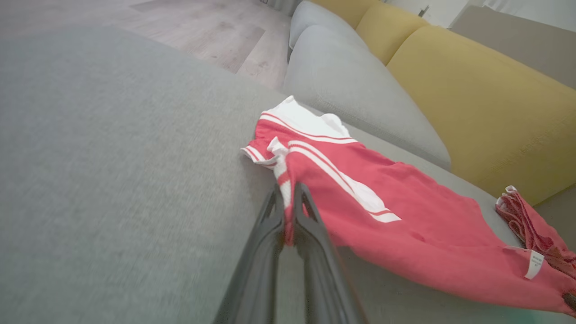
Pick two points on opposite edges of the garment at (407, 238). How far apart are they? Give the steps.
True span ~ 33.5 cm
Edges: (250, 142), (520, 307)
Span in the image = sqrt((520 - 250)**2 + (307 - 142)**2) = 316 px
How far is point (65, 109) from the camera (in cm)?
19.1
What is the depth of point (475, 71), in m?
0.819
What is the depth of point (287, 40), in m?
2.122
